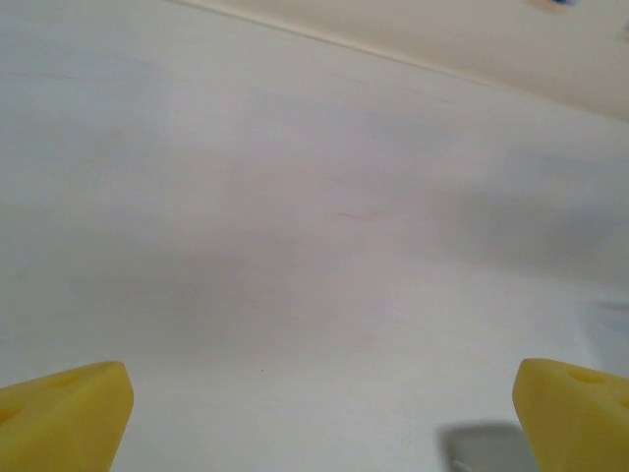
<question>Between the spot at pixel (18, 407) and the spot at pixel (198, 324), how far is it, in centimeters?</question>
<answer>around 22 centimeters</answer>
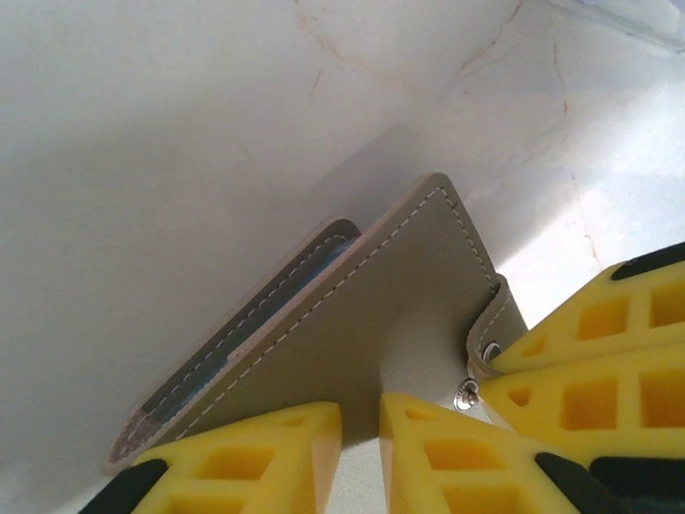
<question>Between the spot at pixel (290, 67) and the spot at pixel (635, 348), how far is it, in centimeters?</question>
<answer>around 8 centimeters</answer>
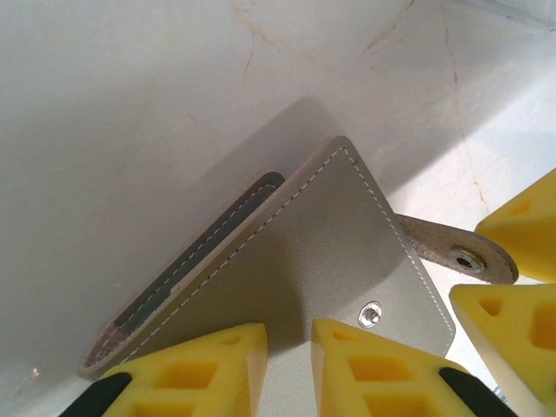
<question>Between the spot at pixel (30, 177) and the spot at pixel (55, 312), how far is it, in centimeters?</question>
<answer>around 3 centimeters</answer>
